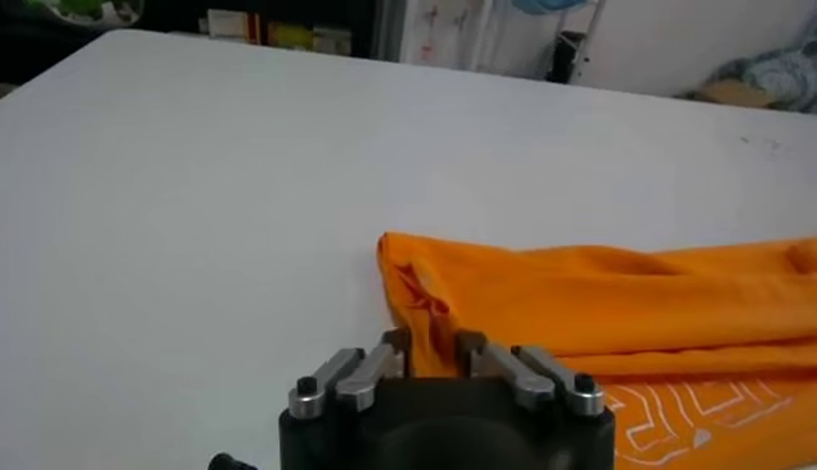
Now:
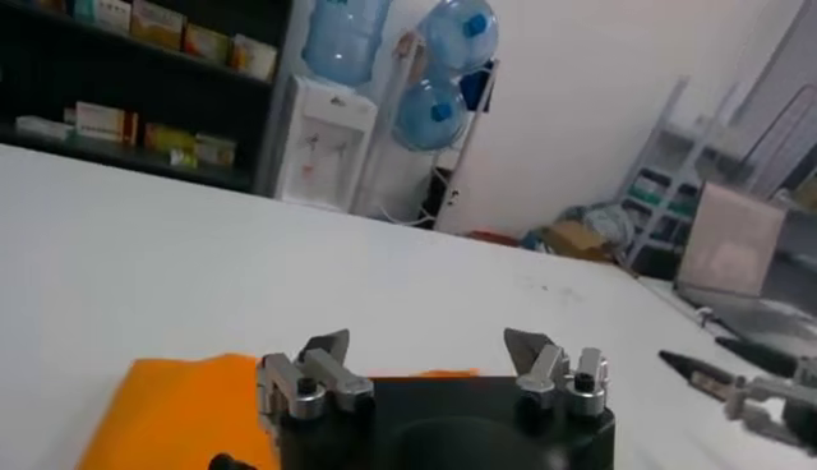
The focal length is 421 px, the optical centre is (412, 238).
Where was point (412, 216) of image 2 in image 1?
hidden
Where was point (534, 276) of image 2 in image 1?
[727, 129]
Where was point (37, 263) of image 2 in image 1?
[277, 132]
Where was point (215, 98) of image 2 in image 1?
out of view
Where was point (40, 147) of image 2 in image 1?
hidden
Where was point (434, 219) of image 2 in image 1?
hidden
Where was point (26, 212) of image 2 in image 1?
[246, 92]
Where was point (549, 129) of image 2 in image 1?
out of view
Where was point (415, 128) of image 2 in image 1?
out of view
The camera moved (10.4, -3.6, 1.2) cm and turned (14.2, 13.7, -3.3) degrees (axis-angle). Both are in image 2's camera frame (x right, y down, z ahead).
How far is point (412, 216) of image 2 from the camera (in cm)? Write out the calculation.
In image 1: hidden, so can't triangulate
Depth ≈ 219.0 cm
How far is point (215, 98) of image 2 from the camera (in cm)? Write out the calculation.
In image 1: out of view, so can't triangulate
Depth ≈ 164.0 cm
